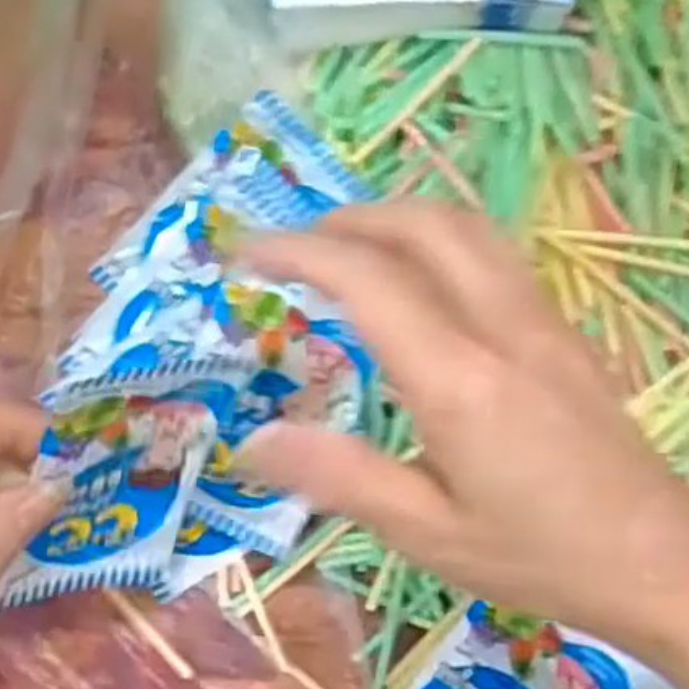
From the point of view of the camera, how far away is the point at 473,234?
306mm

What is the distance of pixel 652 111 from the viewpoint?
418 mm

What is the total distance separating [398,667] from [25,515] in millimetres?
184

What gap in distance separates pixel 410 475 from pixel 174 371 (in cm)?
8.4

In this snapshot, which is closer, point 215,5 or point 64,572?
point 64,572

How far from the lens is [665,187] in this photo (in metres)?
0.428

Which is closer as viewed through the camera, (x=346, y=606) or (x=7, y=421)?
(x=7, y=421)

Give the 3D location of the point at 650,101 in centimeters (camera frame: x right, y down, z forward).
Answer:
(11.1, -8.8, 41.9)

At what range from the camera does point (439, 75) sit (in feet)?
1.343

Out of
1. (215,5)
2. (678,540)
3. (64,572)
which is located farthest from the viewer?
(215,5)

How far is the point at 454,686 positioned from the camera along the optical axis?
0.407 meters

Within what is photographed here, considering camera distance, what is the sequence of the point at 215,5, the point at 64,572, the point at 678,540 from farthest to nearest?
the point at 215,5
the point at 64,572
the point at 678,540

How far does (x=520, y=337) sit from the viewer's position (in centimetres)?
28.6

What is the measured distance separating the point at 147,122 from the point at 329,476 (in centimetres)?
22.3

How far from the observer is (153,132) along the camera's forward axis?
1.460 feet

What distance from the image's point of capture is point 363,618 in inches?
16.47

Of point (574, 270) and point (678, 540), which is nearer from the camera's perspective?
point (678, 540)

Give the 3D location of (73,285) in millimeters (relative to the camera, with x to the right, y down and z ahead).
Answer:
(-111, -24, 433)

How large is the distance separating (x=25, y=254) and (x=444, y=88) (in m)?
0.175

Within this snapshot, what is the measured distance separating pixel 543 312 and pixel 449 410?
44 millimetres

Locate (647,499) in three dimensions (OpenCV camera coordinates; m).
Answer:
(0.075, 0.040, 0.278)

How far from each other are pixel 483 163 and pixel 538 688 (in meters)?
0.199

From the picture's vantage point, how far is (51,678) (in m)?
0.376
